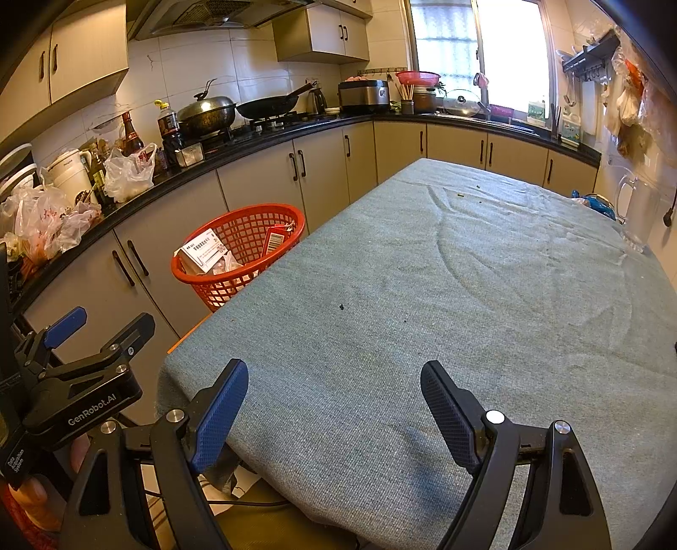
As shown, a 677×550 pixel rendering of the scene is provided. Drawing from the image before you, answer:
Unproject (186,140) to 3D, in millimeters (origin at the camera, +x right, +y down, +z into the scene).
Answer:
(-618, -636, 824)

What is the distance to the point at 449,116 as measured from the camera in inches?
46.78

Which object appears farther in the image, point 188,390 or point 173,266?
point 173,266

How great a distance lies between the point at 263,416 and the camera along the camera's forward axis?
15.4 cm

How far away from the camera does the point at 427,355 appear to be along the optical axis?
0.18 meters

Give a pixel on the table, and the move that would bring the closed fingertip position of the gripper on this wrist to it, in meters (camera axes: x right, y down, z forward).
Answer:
(466, 288), offset (0.127, -0.040, 0.099)

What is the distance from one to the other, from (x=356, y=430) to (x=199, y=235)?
1.170ft

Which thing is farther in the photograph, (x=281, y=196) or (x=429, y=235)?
(x=281, y=196)

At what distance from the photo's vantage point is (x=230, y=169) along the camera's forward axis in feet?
2.56

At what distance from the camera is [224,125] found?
0.87m

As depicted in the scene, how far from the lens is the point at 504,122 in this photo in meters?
1.20

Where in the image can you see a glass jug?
(637, 212)

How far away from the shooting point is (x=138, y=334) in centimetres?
13.5

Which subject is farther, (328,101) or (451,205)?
(328,101)

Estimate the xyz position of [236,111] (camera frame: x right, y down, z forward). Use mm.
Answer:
(-532, -987, 1096)

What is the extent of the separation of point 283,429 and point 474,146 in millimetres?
1592

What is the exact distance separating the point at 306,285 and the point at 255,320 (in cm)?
6.0

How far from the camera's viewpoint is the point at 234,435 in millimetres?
144

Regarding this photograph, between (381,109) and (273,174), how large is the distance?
0.99m
